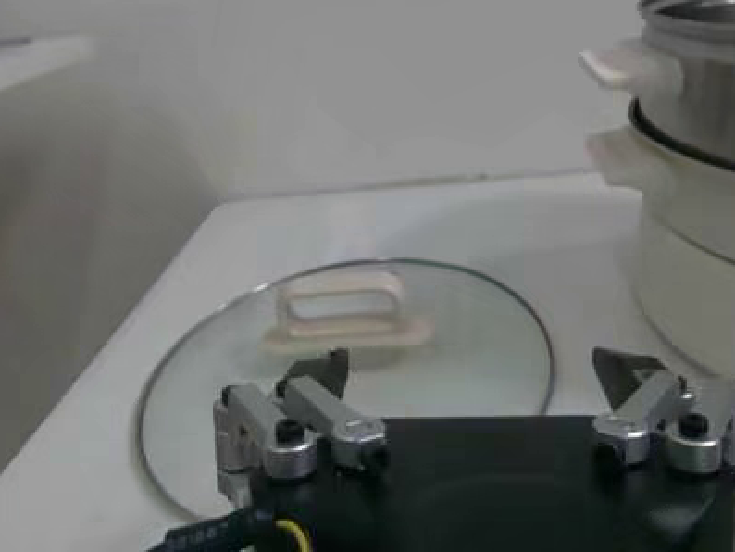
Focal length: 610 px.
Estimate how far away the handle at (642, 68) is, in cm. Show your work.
True size ≈ 5.7 cm
Edges: (584, 68), (680, 68)
Apparent size = 680 − 584 = 96 px
Depth = focal length × true size ÷ apparent size = 610 × 5.7 ÷ 96 = 36.2 cm
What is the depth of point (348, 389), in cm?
41.4
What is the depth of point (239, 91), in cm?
68.9
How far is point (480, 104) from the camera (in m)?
0.700
